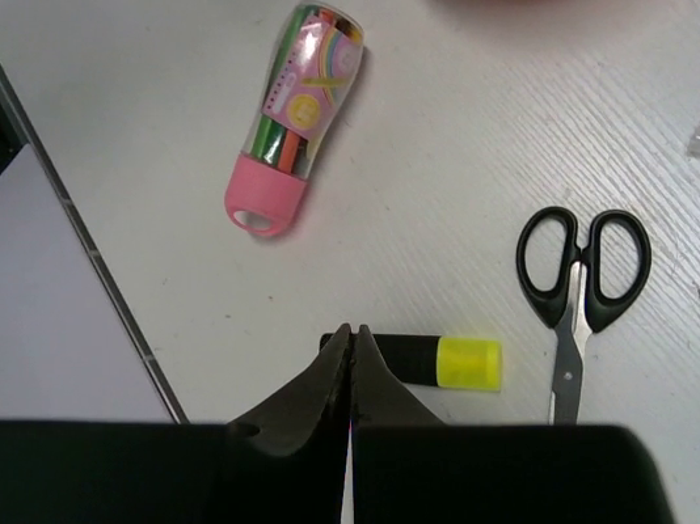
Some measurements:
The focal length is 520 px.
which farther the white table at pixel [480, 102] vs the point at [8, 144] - the point at [8, 144]
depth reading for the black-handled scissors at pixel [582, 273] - 255 millimetres
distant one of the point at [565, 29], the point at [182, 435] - the point at [565, 29]
